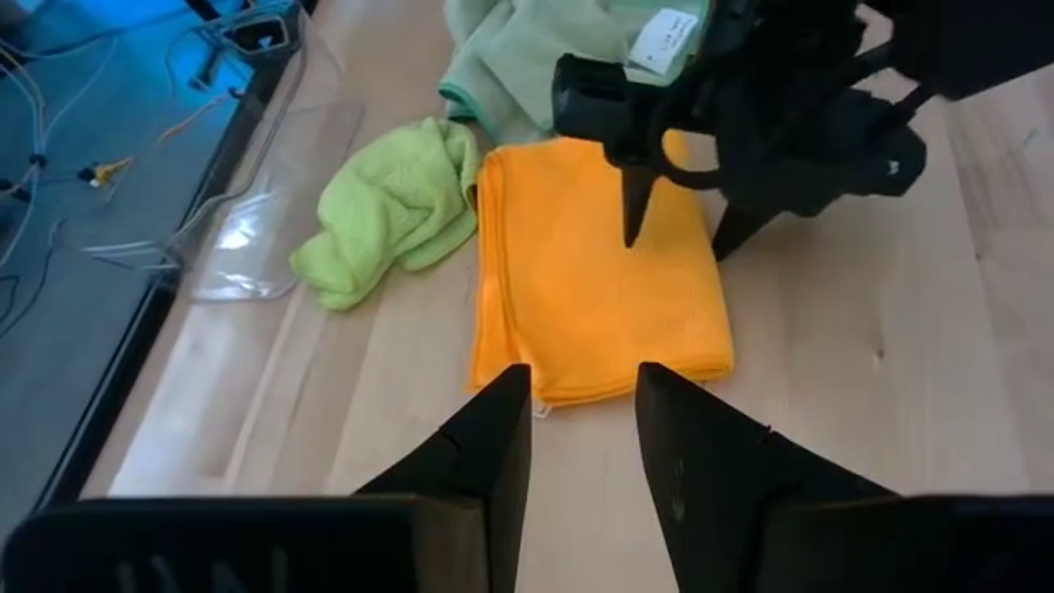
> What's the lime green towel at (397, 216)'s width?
Maybe 10.8 centimeters.
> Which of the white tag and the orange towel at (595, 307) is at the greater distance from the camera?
I think the white tag.
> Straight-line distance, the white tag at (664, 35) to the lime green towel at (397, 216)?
25.2 centimeters or so.
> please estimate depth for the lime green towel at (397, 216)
About 40.6 centimeters from the camera.
